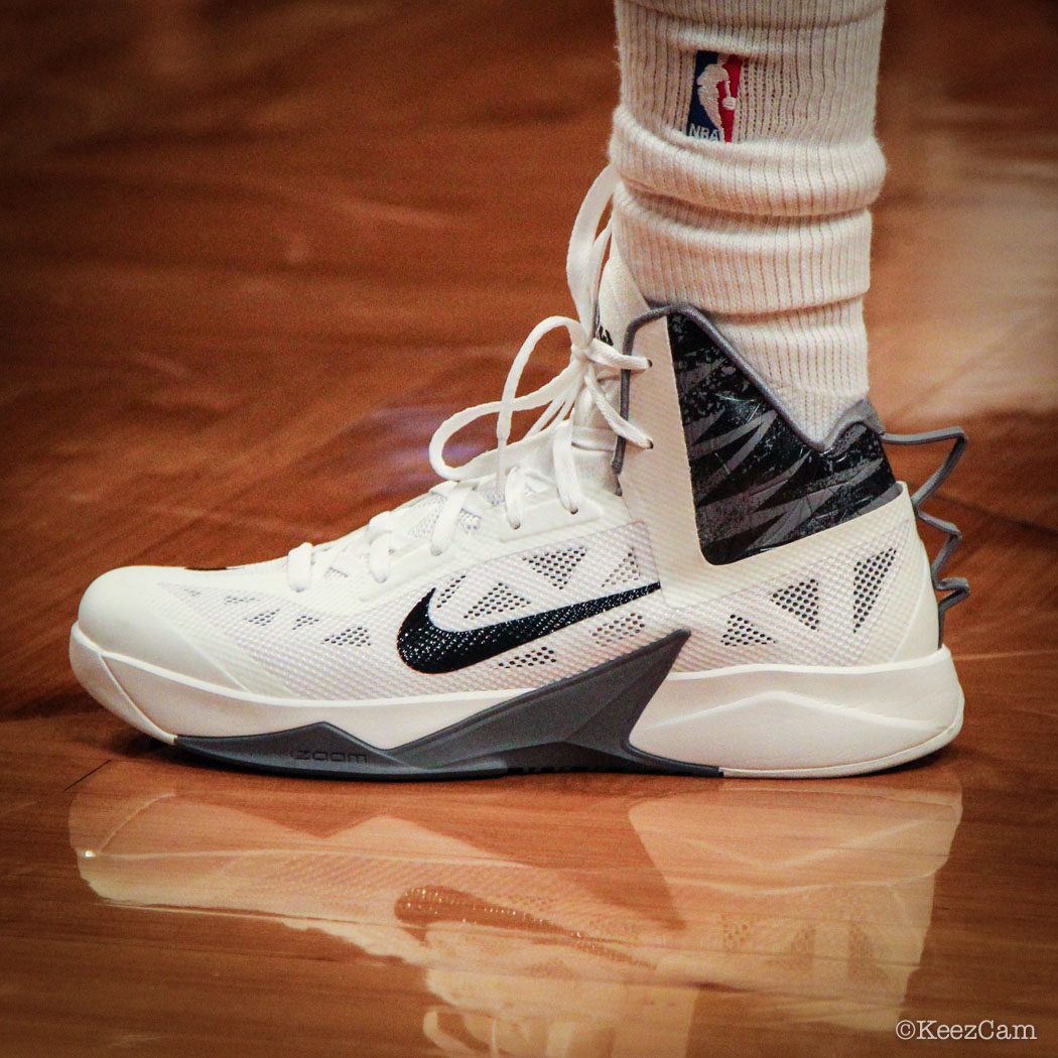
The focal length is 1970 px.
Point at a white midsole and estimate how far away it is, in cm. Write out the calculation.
Position in the image: (667, 725)
Edge pixels: (77, 675), (958, 719)
Size in pixels = sqrt((958 - 77)**2 + (719 - 675)**2) = 882 px
Actual size ~ 32.5 cm
Depth = focal length * actual size / size in pixels = 1970 * 32.5 / 882 = 72.6 cm
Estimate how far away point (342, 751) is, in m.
0.732
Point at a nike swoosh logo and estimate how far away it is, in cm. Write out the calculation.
Position in the image: (490, 636)
Edge pixels: (397, 651), (659, 585)
Size in pixels = sqrt((659 - 397)**2 + (651 - 585)**2) = 270 px
Actual size ~ 10.0 cm
Depth = focal length * actual size / size in pixels = 1970 * 10.0 / 270 = 73.0 cm
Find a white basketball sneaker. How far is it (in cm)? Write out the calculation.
Position in the image: (571, 588)
Edge pixels: (77, 664), (952, 531)
Size in pixels = sqrt((952 - 77)**2 + (664 - 531)**2) = 885 px
Actual size ~ 32.6 cm
Depth = focal length * actual size / size in pixels = 1970 * 32.6 / 885 = 72.6 cm
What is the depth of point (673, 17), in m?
0.670
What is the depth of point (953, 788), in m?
0.721
